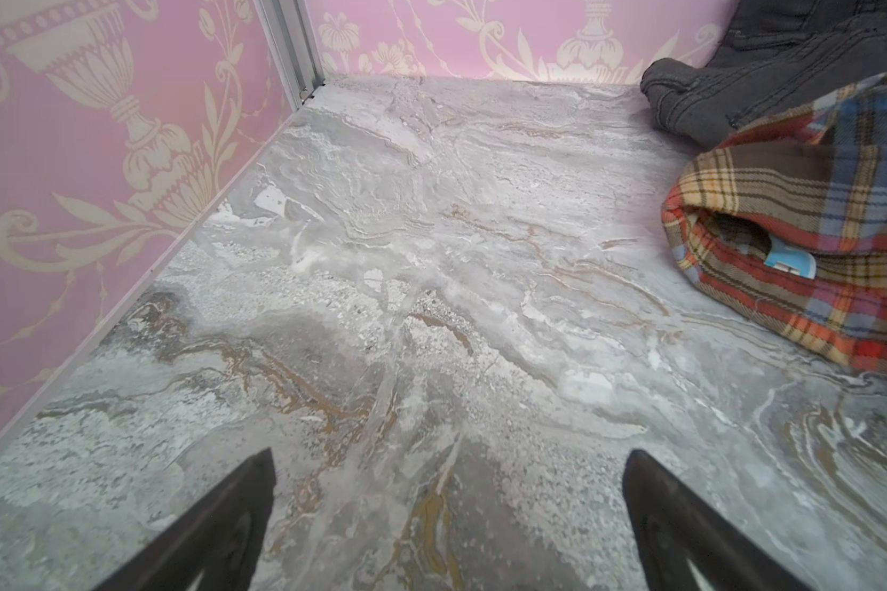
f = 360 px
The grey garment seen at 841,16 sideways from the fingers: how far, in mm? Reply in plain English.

Measured sideways from the fingers, the position of the grey garment seen at 841,16 is 314mm right.

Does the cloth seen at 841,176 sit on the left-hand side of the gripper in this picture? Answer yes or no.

no

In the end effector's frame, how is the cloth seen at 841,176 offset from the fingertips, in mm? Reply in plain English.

Measured from the fingertips in the gripper's frame, the cloth seen at 841,176 lies 186mm right, 47mm up and 104mm forward.

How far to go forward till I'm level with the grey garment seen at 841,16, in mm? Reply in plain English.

Along where the gripper points, the separation between its tips and the grey garment seen at 841,16 is 270mm.

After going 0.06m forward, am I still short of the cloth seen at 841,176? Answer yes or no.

yes

